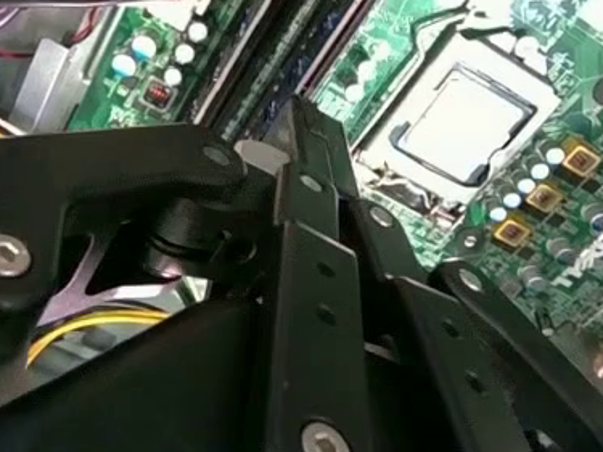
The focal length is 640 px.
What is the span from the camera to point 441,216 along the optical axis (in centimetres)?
24.7

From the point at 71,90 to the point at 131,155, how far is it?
139mm

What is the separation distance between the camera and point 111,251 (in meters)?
0.110

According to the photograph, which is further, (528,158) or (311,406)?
(528,158)

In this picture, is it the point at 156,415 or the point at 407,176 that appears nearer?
the point at 156,415

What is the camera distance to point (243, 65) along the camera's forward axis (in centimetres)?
20.6

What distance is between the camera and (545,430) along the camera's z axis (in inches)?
4.20

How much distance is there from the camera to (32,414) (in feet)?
0.202

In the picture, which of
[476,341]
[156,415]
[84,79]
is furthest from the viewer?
[84,79]

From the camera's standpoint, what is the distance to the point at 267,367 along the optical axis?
7.4 cm

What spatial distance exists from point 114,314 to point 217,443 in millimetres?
172

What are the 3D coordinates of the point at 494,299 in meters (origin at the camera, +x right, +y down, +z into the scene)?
(0.036, 0.014, 0.125)

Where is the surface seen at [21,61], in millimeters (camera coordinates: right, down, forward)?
(-103, -60, 223)

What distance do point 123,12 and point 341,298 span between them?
154 mm

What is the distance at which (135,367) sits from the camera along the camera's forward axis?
7.3 centimetres

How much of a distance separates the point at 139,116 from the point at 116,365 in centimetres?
16.6

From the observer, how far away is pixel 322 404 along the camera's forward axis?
0.072 meters

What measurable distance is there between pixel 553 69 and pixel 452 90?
0.035 meters

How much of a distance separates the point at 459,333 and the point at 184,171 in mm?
51

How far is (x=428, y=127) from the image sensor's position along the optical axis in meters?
0.222

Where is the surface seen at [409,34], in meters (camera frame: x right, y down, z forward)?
(0.035, -0.063, 0.208)

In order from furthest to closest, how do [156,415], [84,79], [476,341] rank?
[84,79] > [476,341] > [156,415]
